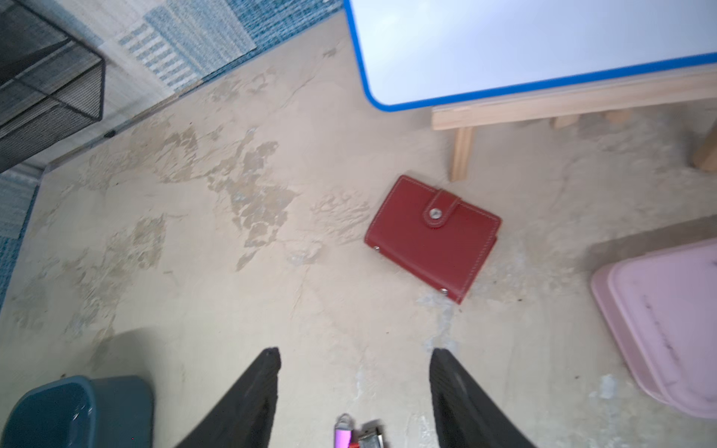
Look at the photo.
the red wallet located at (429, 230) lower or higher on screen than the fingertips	higher
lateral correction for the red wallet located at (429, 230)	right
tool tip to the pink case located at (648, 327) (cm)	20.2
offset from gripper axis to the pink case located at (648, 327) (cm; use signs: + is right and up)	[19.0, -4.2]
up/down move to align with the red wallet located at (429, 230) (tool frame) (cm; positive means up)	-2.6
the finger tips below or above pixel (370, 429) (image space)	above
